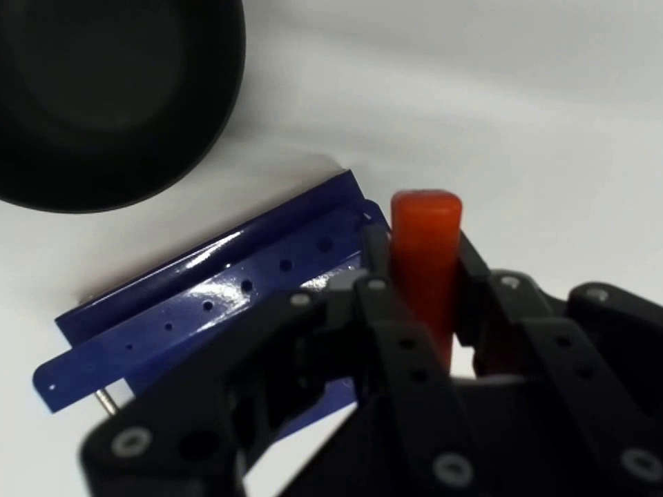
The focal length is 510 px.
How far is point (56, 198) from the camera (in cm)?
27.6
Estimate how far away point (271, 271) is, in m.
0.281
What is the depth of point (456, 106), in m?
0.317
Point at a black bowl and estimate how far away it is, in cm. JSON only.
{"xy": [66, 95], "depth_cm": 30.3}
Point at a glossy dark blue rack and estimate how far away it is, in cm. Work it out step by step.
Pixel: (139, 328)
Edges: (35, 388), (380, 212)
Span in pixels = √((380 - 35)² + (388 - 212)²) = 387 px
Actual span ≈ 21.2 cm
Distance from the camera = focal length · actual span / span in pixels = 510 · 21.2 / 387 = 27.9 cm
